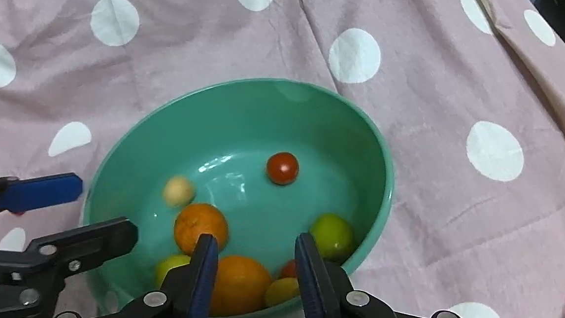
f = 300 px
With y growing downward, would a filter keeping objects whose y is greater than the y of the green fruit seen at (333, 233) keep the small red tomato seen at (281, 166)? no
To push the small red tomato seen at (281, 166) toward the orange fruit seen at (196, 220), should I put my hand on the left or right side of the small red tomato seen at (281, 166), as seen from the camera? right
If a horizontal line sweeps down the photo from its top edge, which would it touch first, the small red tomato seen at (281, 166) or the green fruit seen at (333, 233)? the small red tomato
